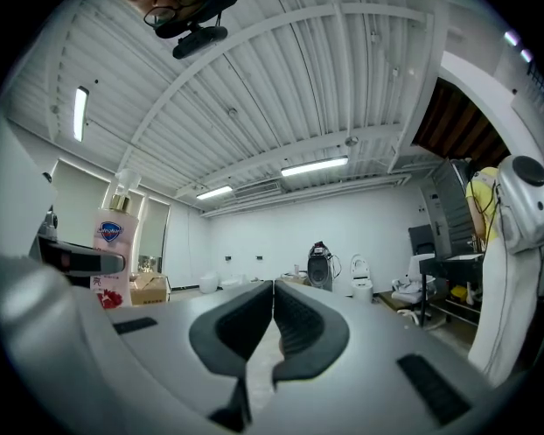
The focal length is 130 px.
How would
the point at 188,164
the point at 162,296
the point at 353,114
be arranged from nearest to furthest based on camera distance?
the point at 353,114 < the point at 162,296 < the point at 188,164

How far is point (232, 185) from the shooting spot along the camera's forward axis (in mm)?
3496

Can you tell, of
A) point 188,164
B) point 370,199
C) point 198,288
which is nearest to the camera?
point 188,164

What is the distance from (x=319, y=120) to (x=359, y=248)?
279.3 cm

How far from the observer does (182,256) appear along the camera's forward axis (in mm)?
3809

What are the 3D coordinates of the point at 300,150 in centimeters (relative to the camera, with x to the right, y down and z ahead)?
(47.7, -113.5, 205.4)

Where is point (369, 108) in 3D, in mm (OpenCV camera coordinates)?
(1433, -1599, 1335)

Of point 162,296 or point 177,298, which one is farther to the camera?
point 177,298

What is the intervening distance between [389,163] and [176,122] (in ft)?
13.622

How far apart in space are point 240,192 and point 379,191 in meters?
3.665

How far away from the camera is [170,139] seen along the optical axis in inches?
71.67

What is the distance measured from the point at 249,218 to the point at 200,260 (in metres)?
2.436

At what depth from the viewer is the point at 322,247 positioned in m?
2.265

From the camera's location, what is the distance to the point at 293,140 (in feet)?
6.797

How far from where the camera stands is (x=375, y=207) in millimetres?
2771

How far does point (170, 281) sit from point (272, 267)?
319.9 centimetres

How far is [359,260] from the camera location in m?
2.561

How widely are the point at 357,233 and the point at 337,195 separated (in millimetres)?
1101

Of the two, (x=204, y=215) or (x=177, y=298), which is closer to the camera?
(x=177, y=298)

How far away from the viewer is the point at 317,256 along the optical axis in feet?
6.456

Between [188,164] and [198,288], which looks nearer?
[188,164]

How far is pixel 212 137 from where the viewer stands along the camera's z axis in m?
1.951

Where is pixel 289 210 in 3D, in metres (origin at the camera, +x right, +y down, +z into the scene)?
(0.513, -0.200, 3.744)
